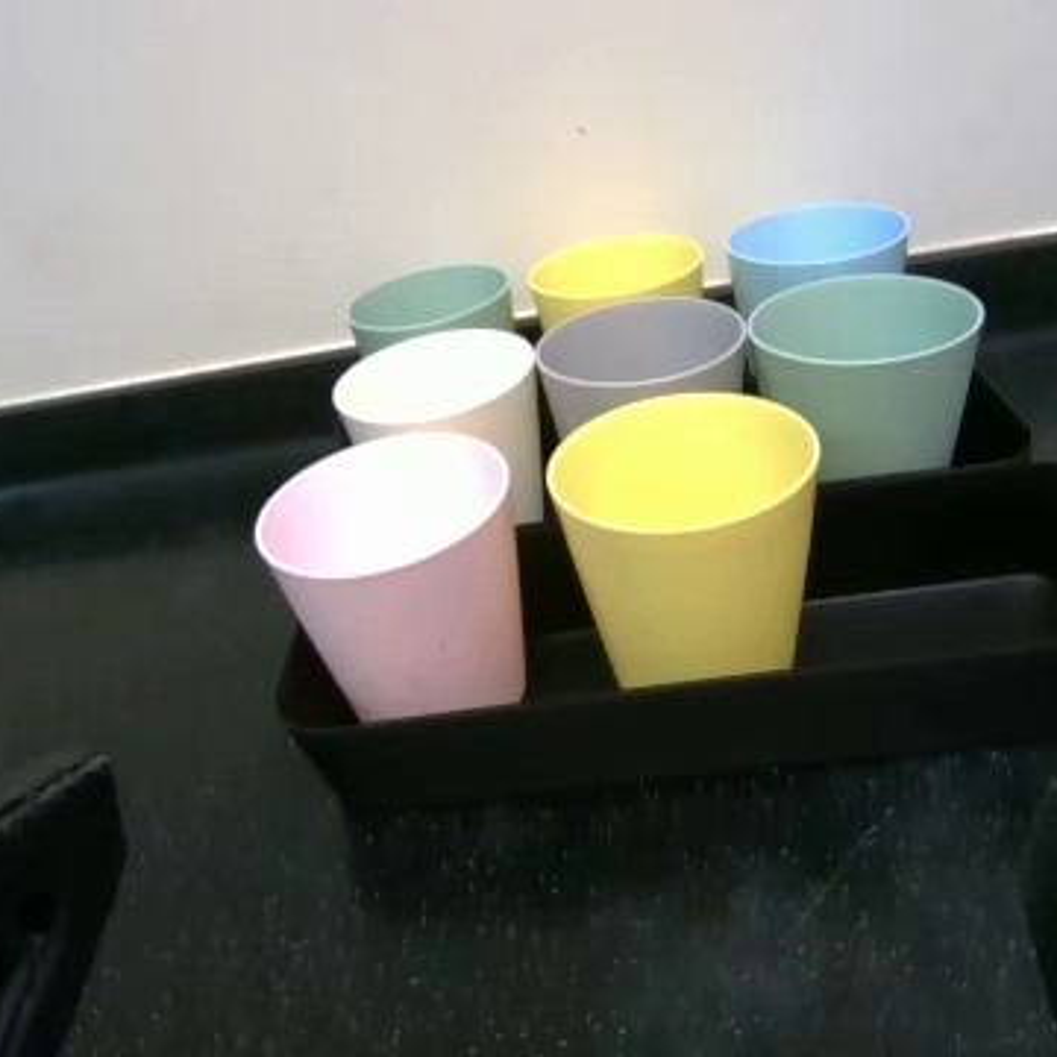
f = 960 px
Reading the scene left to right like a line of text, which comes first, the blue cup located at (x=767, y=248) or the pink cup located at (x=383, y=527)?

the pink cup

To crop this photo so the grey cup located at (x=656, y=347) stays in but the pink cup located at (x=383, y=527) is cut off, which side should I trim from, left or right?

left

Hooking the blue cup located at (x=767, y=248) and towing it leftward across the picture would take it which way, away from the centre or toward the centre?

toward the centre

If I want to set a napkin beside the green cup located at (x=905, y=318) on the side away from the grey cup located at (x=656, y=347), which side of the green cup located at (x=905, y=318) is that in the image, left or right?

right

